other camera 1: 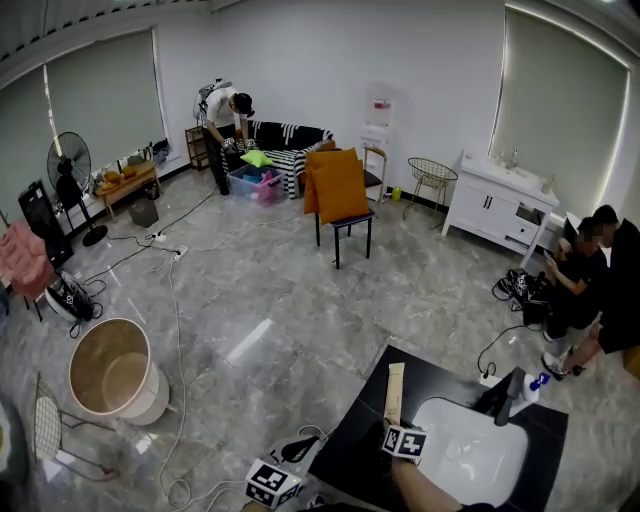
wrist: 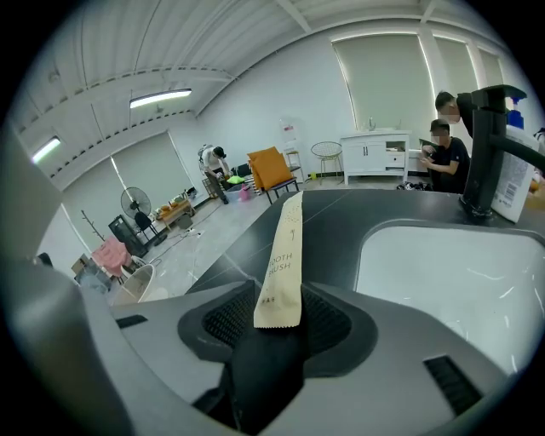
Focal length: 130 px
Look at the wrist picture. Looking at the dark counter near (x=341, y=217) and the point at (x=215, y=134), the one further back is the point at (x=215, y=134).
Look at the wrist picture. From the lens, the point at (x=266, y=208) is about seven feet away.
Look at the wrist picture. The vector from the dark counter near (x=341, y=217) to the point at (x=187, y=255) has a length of seven feet.
